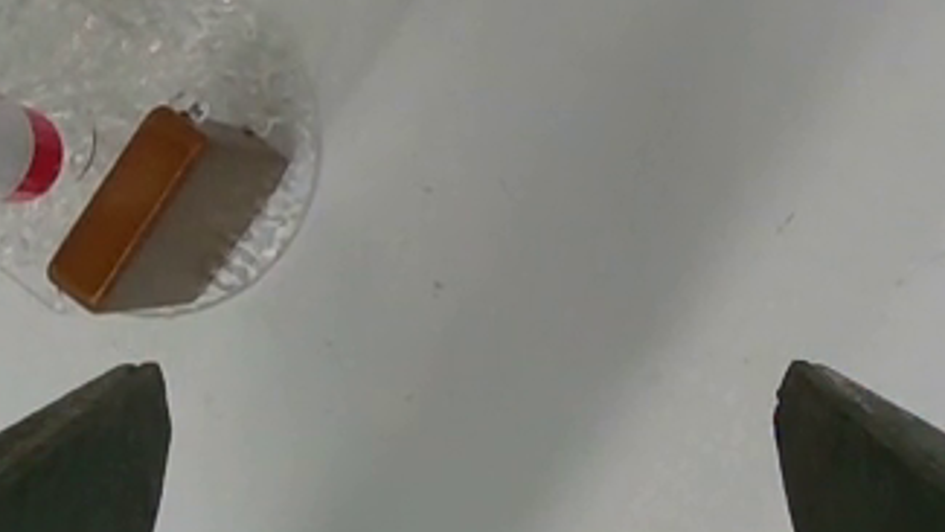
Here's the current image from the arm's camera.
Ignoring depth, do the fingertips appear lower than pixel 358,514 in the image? No.
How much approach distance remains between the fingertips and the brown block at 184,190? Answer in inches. The brown block at 184,190: 5.2 inches.
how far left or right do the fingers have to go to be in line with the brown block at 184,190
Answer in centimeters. From here, 8.0 centimeters left.
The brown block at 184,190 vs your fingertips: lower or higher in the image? In the image, the brown block at 184,190 appears higher than the fingertips.
